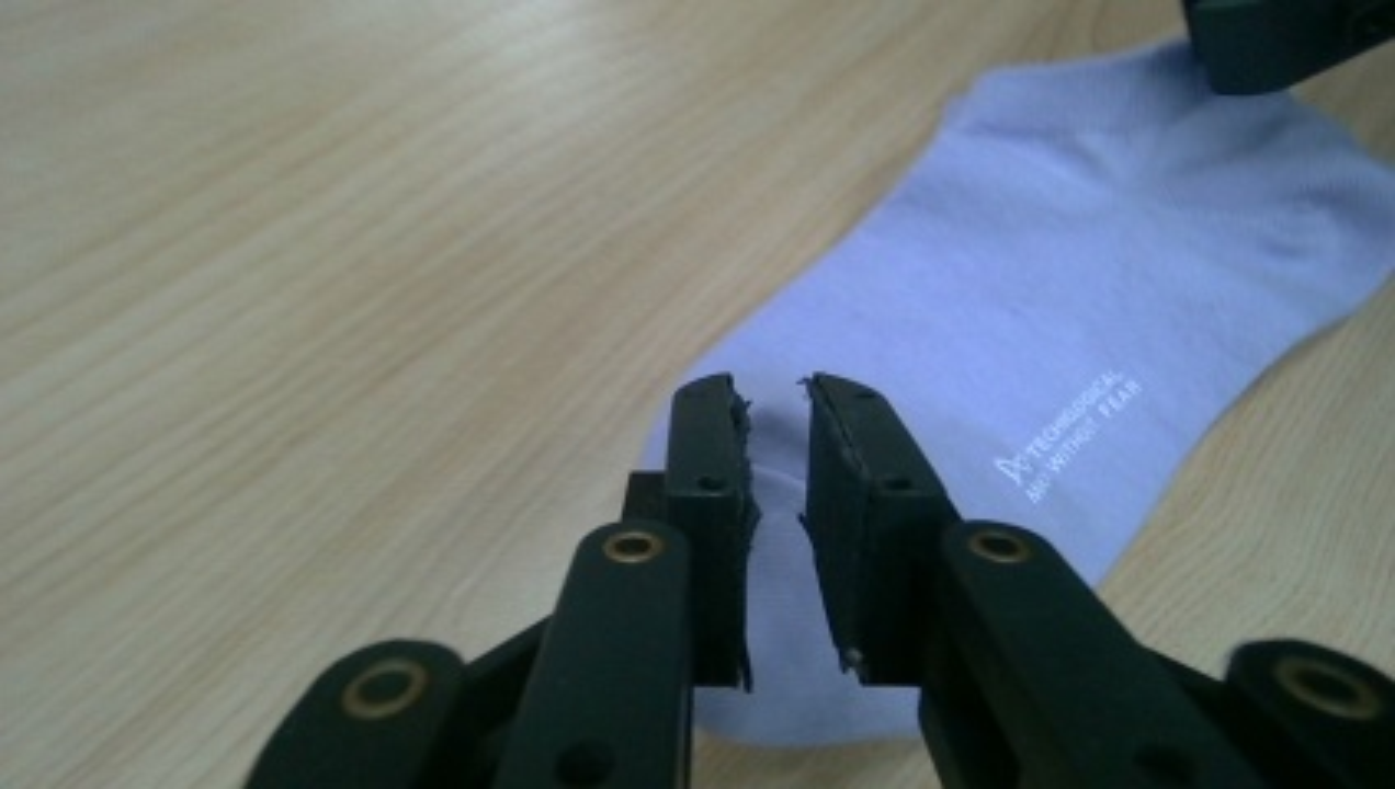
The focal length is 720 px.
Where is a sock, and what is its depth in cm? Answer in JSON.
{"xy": [1130, 228], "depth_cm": 16.6}
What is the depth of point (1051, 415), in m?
0.135
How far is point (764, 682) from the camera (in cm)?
10.1
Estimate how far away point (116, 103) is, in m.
0.184
